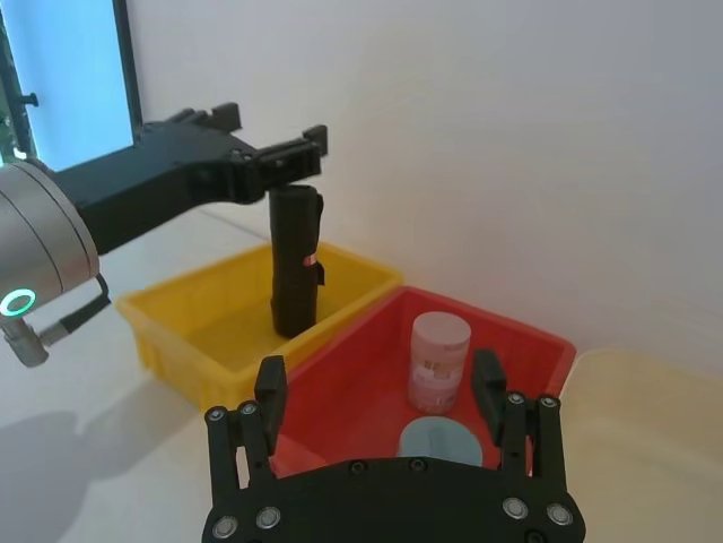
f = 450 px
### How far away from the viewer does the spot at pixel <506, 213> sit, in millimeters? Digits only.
471

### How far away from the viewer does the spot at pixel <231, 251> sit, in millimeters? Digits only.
667

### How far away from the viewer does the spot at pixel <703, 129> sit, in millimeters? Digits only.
354

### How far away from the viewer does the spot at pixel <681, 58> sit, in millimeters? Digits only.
346

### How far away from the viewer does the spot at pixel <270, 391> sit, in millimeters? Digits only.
156

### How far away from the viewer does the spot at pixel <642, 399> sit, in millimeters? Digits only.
383

